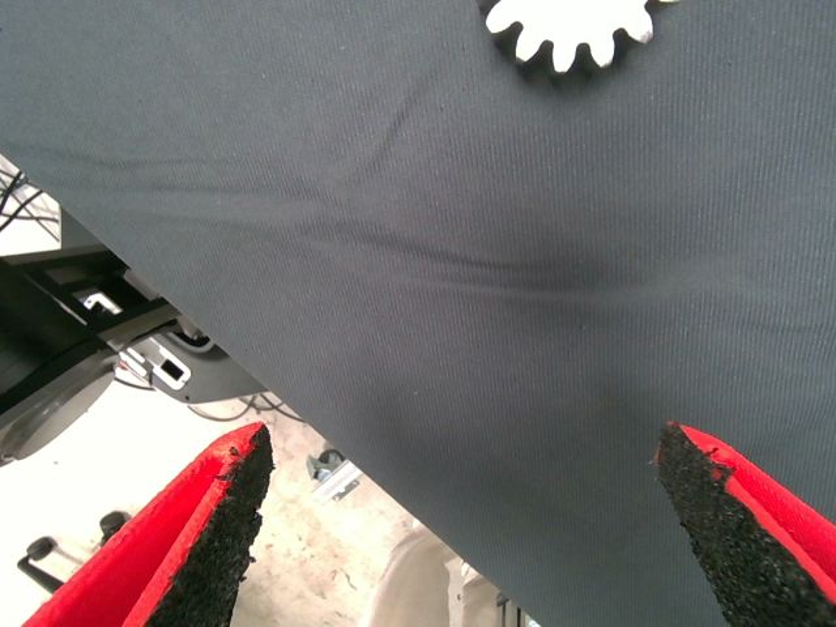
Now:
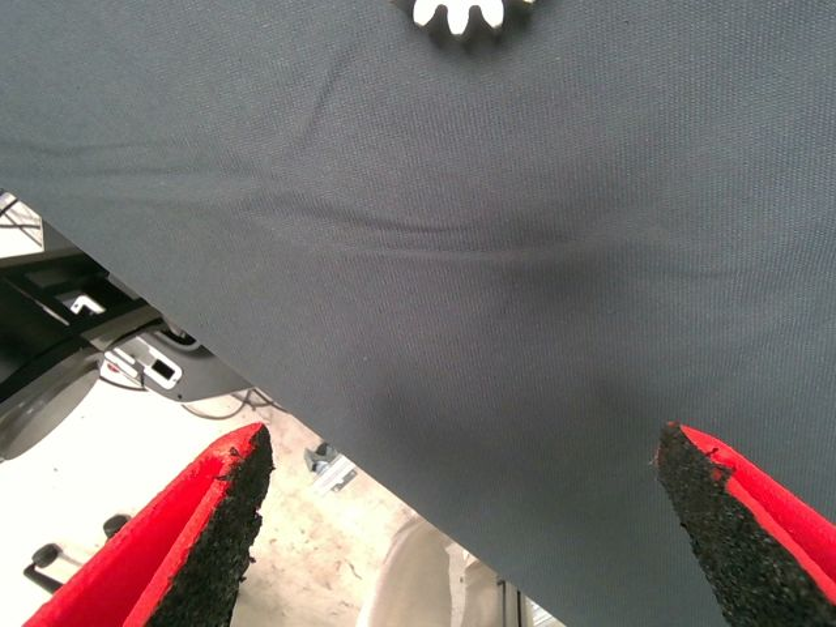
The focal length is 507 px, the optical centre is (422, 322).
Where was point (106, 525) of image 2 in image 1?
[102, 522]
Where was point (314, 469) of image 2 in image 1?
[315, 477]
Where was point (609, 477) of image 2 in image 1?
[662, 529]
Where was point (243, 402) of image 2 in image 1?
[248, 405]
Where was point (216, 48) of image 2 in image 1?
[288, 68]
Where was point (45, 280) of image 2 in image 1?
[64, 277]
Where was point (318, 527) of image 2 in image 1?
[315, 534]
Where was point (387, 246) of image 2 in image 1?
[450, 280]
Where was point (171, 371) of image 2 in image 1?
[180, 372]
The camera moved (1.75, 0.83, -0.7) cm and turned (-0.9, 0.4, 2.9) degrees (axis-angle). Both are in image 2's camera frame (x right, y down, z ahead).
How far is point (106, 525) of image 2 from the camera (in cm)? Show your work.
In image 1: (102, 522)
Lens distortion: small
Without the rotation = (102, 522) rotated by (0.9, -0.4, -2.9) degrees = (109, 530)
Shift in y = 530 - 525 = 5 px, too small to triangulate
Estimated depth ≈ 155.8 cm
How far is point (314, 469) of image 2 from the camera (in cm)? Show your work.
In image 1: (315, 477)
Lens distortion: small
Without the rotation = (315, 477) rotated by (0.9, -0.4, -2.9) degrees = (320, 474)
Shift in x = 320 - 314 = 6 px, too small to triangulate
Estimated depth ≈ 129.8 cm
